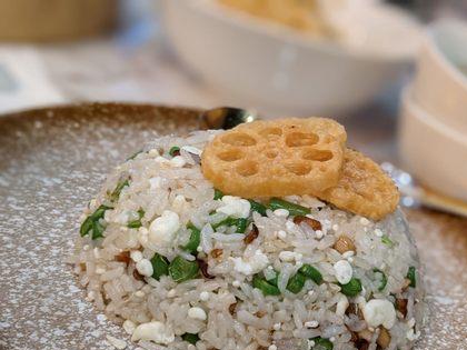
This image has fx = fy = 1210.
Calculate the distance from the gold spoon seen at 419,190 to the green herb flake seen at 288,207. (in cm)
15.3 cm
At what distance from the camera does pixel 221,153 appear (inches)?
16.5 in
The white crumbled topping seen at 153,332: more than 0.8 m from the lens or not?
No
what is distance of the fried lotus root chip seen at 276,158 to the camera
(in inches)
16.5 in
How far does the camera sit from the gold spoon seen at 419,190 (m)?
0.555 m
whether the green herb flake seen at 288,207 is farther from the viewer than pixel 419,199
No
